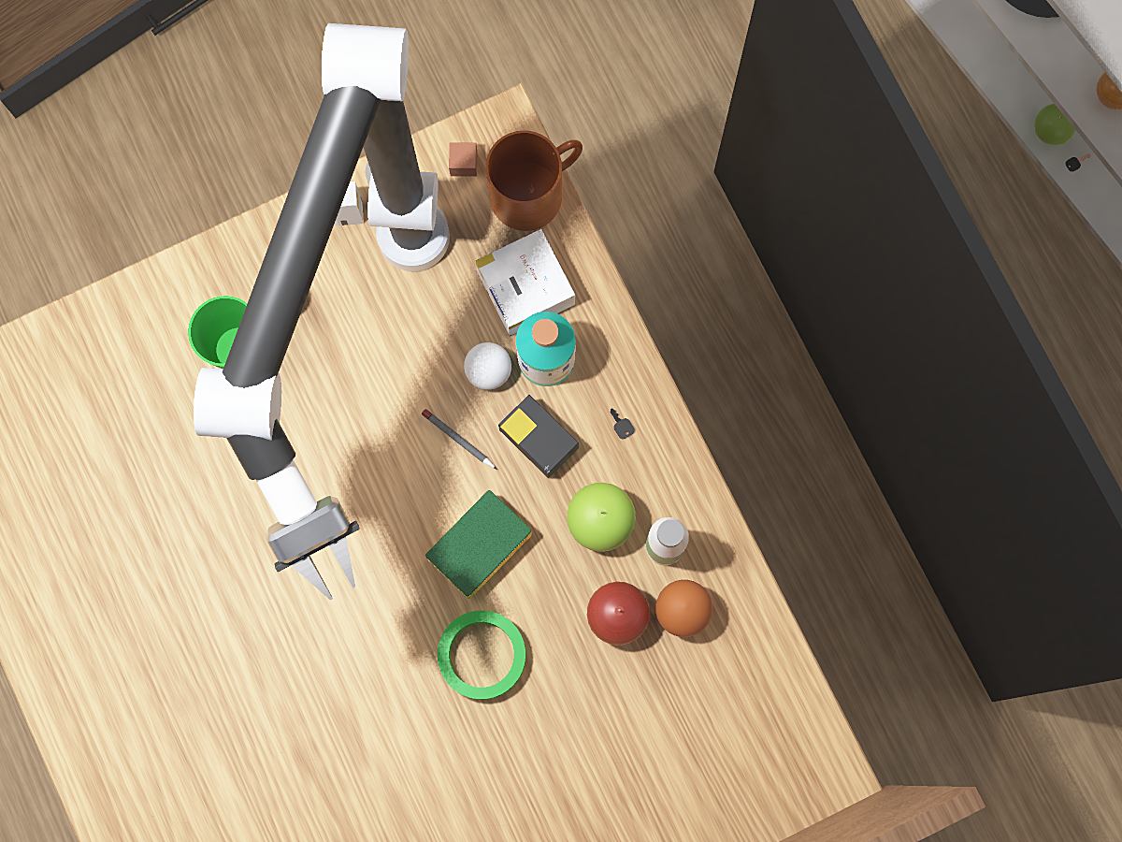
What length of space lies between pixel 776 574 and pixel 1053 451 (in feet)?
3.187

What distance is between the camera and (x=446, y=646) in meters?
2.256

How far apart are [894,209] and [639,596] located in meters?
0.587

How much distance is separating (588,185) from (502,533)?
1151 mm

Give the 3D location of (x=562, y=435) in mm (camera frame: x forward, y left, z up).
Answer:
(2284, -2, -17)

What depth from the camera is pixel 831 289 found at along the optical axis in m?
2.879

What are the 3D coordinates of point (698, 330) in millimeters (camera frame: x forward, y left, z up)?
(3233, -231, 151)

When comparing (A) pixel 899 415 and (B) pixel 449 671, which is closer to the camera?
(B) pixel 449 671

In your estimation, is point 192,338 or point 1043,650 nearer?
point 192,338

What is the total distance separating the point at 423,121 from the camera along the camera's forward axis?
3301mm

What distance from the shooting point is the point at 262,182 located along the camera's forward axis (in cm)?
328.2

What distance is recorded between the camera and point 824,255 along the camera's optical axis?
2830 millimetres

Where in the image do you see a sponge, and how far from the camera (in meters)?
[479, 544], 2.263 meters

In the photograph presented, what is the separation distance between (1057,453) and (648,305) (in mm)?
1124

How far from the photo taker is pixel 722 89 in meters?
3.310

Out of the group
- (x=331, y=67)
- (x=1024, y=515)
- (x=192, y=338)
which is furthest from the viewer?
(x=1024, y=515)

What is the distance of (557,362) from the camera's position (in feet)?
7.330

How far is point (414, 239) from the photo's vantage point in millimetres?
2287
